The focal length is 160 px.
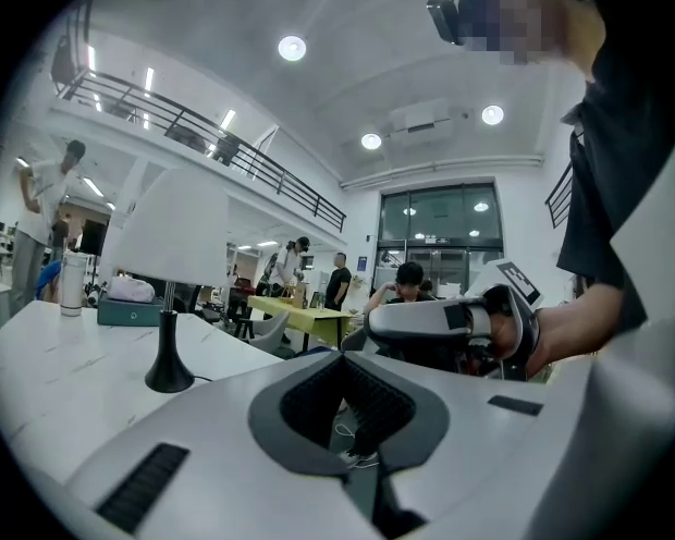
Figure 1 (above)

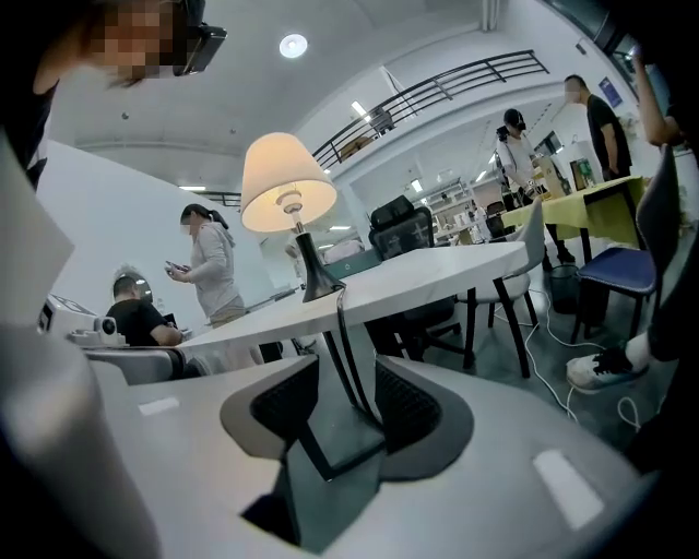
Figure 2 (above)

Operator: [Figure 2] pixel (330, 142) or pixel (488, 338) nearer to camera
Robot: pixel (488, 338)
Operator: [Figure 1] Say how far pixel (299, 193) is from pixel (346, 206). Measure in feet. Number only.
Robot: 6.2
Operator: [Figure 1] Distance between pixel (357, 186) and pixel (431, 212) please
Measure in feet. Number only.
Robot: 8.0
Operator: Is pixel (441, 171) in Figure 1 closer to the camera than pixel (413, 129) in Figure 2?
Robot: no
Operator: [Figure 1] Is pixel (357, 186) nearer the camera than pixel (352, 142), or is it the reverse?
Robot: pixel (352, 142)
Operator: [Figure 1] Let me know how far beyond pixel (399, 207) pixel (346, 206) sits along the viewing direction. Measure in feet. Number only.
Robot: 2.4
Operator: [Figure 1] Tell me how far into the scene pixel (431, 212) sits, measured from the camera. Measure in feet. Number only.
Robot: 13.2
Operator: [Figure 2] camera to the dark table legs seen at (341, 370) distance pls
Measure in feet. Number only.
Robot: 2.5
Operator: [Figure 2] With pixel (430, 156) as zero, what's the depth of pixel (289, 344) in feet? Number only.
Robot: -3.7
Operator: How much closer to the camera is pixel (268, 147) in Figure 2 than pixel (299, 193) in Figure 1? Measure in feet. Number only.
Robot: 12.1
